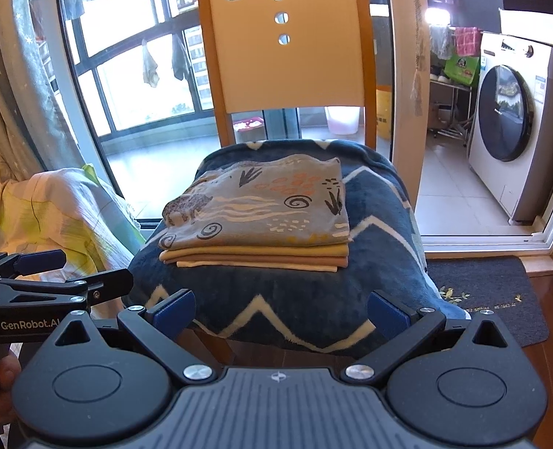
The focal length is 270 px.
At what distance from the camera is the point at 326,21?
462 mm

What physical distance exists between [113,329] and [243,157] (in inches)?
21.99

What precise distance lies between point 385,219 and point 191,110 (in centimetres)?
217.6

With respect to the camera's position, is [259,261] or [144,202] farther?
[144,202]

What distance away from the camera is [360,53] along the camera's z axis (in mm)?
488

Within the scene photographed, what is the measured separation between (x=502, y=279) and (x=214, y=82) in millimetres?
1101

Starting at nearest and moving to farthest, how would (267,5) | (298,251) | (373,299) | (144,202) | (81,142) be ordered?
(373,299)
(298,251)
(267,5)
(81,142)
(144,202)

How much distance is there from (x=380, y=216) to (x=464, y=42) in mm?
1537

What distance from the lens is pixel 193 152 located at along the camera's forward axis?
1.975 metres

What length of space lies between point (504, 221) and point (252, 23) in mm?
1317

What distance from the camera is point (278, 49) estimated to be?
0.519m

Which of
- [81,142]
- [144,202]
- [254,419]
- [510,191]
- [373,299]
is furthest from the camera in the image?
[144,202]

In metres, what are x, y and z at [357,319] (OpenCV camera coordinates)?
(0.101, 0.119, 0.316)

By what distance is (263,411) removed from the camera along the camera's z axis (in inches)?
1.72

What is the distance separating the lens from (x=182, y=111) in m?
2.133

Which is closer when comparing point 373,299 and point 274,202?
point 373,299

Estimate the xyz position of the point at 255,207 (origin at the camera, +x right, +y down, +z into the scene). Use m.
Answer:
(-0.030, -0.025, 0.396)

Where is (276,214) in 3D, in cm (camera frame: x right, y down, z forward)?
(0.0, -1.4, 38.2)

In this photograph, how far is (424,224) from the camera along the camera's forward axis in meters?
1.048

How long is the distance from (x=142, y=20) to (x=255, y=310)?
2537 millimetres

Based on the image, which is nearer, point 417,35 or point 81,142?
point 417,35

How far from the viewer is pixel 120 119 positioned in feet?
7.310

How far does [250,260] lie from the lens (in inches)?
14.75
